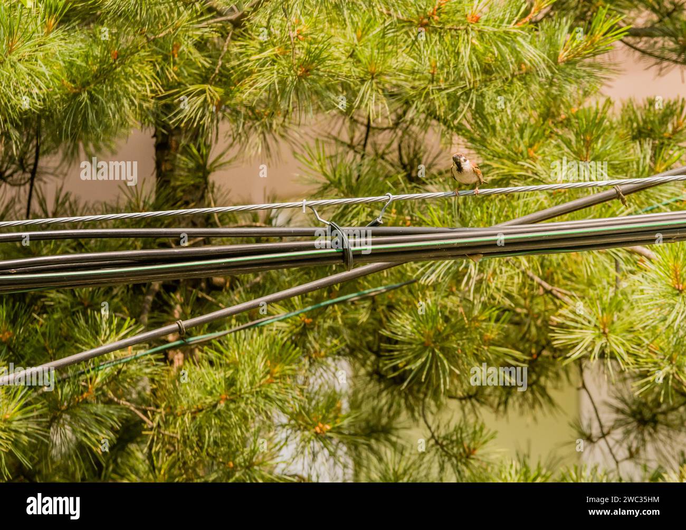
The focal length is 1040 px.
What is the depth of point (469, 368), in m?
3.79
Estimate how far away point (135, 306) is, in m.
3.84
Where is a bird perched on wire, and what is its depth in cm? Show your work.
Position in the image: (466, 172)
Opposite edges: (453, 155), (479, 185)
Apparent size = sqrt((479 - 453)^2 + (185 - 155)^2) = 40 px
Actual size: about 12.0 cm
Depth = focal length * actual size / apparent size = 1040 * 12.0 / 40 = 312.0 cm
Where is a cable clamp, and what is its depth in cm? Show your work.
Position in the image: (342, 239)
Opposite edges: (313, 206), (352, 267)
Apparent size = sqrt((352 - 313)^2 + (267 - 206)^2) = 72 px
Actual size: about 18.5 cm
Depth = focal length * actual size / apparent size = 1040 * 18.5 / 72 = 267.2 cm
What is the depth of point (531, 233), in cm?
266.9
